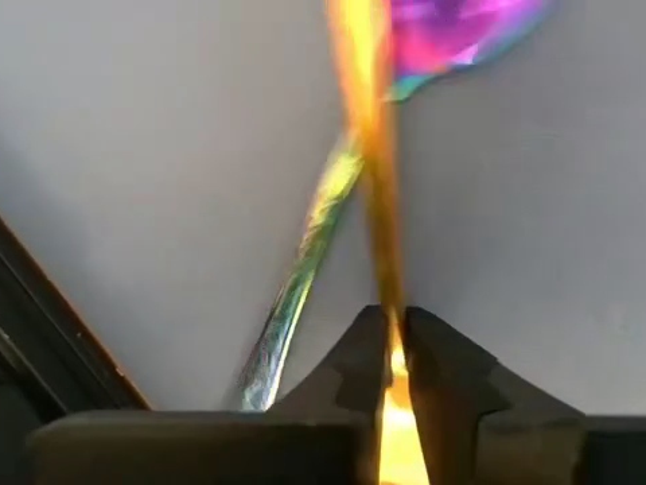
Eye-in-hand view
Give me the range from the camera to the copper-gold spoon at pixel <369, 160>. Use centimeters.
around 10.1 centimeters

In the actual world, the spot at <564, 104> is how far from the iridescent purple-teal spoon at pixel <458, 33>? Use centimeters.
around 2.7 centimeters

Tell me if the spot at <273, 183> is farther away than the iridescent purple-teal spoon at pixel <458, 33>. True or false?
true

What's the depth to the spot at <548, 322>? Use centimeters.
around 10.3 centimeters

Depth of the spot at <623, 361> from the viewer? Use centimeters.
around 10.1 centimeters

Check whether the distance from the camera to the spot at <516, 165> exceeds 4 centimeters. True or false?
true

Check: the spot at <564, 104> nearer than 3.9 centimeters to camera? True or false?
false

